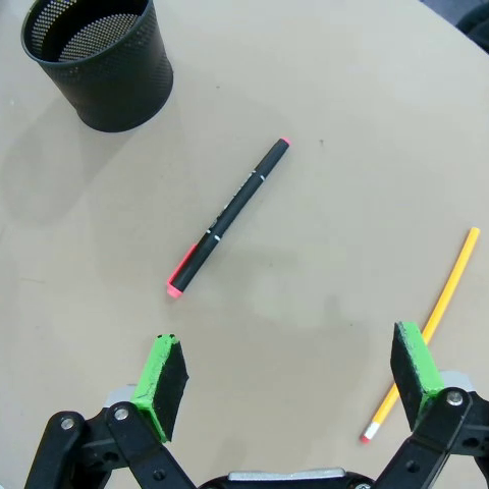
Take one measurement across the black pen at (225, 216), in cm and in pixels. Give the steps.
Physical span ≈ 13.0 cm
Endpoints: (169, 294), (282, 138)
Span in the image = √((282 - 169)² + (294 - 138)²) = 193 px
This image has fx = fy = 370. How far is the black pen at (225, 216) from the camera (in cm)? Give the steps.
Depth = focal length × physical span / span in the image = 370 × 13.0 / 193 = 24.9 cm
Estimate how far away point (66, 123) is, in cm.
23.6
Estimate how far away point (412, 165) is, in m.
0.270
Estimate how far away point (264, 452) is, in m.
0.236
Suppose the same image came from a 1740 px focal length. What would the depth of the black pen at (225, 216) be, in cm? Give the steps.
Depth = focal length × physical span / span in the image = 1740 × 13.0 / 193 = 117.2 cm
